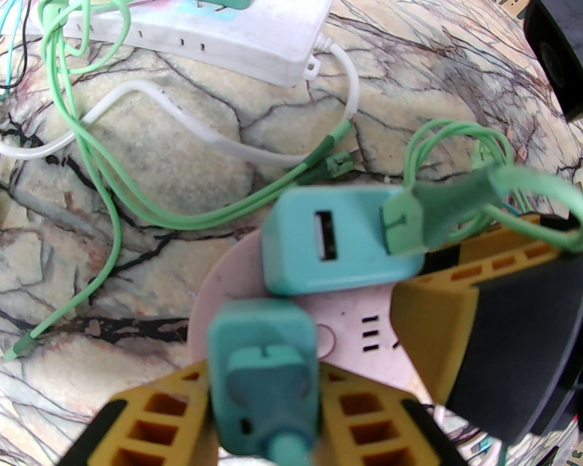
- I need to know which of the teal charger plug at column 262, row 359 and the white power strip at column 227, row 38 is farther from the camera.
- The white power strip
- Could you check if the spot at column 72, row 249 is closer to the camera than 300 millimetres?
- Yes
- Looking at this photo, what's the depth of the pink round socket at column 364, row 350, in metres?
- 0.112 metres
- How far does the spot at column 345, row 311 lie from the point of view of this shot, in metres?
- 0.113 metres
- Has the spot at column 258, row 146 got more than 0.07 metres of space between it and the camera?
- Yes
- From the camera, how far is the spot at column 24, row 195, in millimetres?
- 131 millimetres
